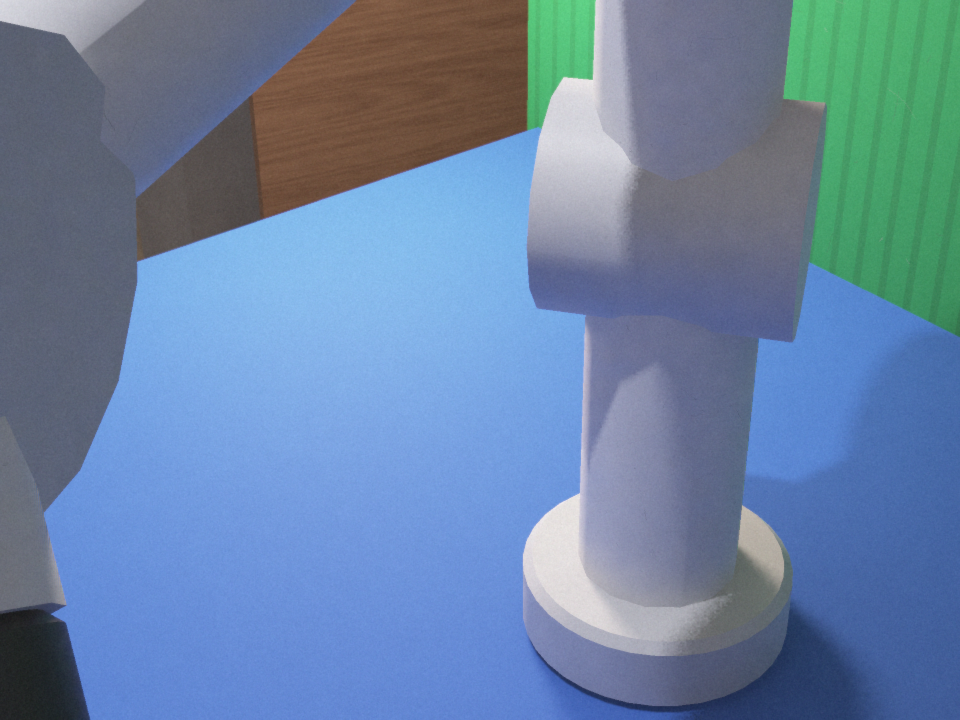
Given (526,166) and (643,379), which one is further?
(526,166)

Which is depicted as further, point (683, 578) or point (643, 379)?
point (683, 578)

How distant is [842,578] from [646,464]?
0.154 meters

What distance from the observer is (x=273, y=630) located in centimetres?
66.4

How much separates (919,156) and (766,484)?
8.59 inches

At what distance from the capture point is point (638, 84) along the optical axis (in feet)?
1.671

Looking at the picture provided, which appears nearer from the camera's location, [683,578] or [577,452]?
[683,578]

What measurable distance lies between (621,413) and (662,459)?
2.4 cm

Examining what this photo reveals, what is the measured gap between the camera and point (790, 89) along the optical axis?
2.947 ft

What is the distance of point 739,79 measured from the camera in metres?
0.504

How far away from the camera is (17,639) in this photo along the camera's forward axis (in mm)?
237

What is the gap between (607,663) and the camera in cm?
61.3

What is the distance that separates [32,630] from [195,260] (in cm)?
71.8

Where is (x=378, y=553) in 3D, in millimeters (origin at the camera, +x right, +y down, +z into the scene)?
(-47, 89, 707)

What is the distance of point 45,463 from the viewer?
26.7cm

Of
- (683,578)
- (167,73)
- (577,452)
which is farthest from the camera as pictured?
(577,452)

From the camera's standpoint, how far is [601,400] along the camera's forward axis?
586mm

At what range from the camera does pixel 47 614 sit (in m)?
0.252

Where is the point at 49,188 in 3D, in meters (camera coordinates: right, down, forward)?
(-0.071, -0.028, 0.256)

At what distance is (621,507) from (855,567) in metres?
0.151

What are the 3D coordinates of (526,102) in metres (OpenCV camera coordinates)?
(0.047, -0.262, 1.569)

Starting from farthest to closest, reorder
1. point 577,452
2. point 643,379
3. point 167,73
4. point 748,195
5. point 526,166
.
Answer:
point 526,166 > point 577,452 > point 643,379 > point 748,195 > point 167,73

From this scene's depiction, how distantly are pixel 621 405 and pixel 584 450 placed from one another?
0.145 feet
